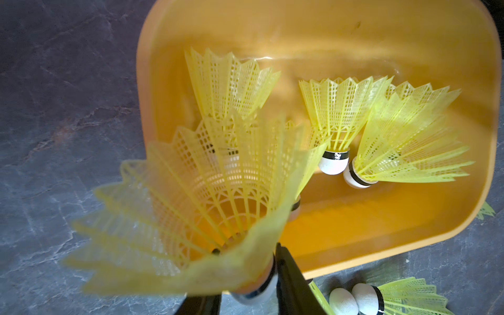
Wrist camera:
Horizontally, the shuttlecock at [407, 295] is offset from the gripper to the right.
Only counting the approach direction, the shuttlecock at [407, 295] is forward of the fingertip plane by 4.0cm.
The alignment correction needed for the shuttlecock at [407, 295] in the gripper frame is 16.4cm to the right and 11.6cm down.
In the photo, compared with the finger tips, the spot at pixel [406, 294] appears lower.
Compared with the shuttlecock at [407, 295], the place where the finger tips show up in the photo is higher.
